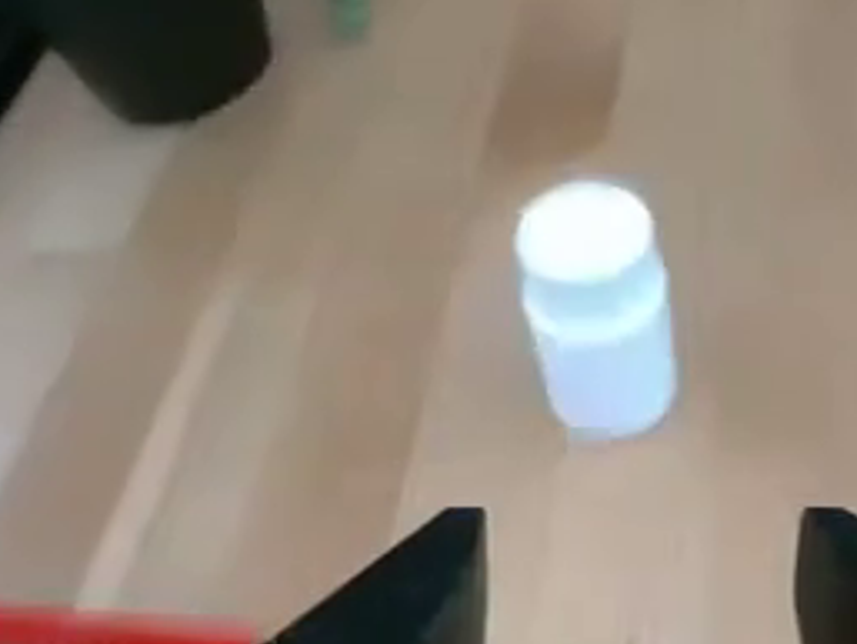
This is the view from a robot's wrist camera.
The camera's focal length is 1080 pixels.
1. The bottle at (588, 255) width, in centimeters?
Maybe 4 centimeters.
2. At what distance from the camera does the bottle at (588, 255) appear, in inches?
11 inches from the camera.
